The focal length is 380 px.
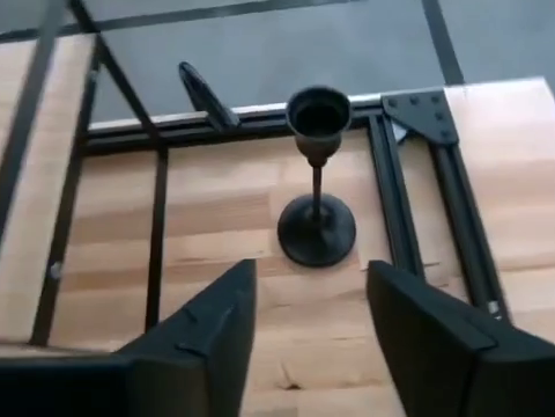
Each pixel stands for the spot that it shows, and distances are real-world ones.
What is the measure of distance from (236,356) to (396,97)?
338 millimetres

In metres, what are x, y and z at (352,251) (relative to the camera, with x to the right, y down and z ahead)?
(0.065, 0.037, 0.323)

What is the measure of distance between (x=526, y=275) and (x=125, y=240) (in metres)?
0.345

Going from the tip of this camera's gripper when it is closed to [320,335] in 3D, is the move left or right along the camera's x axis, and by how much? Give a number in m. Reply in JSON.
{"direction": "right", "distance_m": 0.022}

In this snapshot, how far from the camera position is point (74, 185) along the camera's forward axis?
0.212 m

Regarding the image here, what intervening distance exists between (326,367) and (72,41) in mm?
295

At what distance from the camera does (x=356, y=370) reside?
11.18 inches

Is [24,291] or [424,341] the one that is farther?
[24,291]

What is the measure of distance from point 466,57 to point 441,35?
152 millimetres

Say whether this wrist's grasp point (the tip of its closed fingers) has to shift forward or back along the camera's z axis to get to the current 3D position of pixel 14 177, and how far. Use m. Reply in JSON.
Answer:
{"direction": "forward", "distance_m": 0.061}

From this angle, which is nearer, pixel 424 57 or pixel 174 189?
pixel 174 189

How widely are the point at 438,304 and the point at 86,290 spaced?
1.082 ft

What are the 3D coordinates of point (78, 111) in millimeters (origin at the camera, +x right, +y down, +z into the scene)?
(-120, -58, 226)

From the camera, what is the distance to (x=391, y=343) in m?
0.089

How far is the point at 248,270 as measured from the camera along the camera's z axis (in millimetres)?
97

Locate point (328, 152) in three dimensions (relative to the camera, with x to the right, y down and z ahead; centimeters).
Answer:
(2.8, -3.0, 20.1)

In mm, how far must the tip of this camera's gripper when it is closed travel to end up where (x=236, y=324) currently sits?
38

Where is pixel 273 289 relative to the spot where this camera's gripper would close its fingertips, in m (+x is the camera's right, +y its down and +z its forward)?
(-0.016, 0.049, 0.207)

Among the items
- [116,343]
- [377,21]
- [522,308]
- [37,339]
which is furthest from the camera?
[377,21]

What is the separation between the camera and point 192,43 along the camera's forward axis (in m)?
1.651

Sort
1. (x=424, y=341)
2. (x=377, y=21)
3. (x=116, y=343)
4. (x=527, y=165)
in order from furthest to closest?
1. (x=377, y=21)
2. (x=527, y=165)
3. (x=116, y=343)
4. (x=424, y=341)

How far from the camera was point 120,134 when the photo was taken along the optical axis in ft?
1.236

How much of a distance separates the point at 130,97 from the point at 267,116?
0.127 meters

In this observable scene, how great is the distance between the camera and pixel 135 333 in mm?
312

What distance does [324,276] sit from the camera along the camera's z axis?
0.317m

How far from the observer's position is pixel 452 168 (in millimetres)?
333

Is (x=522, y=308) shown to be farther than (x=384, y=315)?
Yes
